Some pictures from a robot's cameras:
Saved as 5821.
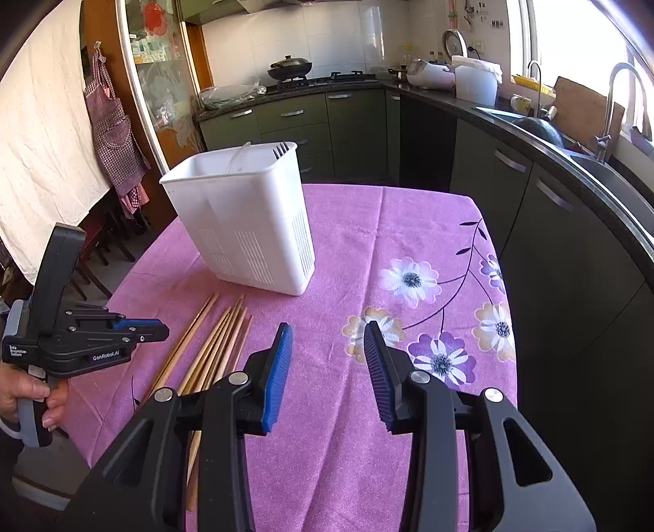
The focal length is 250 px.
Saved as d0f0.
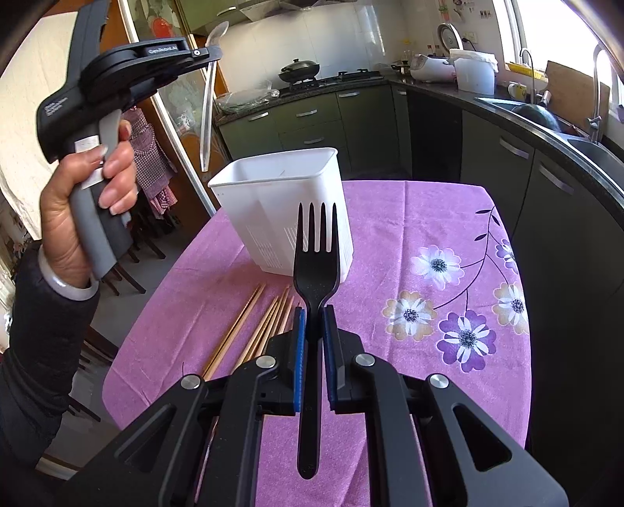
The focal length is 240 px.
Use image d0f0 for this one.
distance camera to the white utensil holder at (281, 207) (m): 0.231
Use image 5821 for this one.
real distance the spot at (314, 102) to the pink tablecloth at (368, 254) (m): 1.493
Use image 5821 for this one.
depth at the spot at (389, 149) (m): 1.603
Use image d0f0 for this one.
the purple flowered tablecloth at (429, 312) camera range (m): 0.241
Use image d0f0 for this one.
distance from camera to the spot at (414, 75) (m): 1.001
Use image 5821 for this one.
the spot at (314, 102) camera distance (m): 1.365
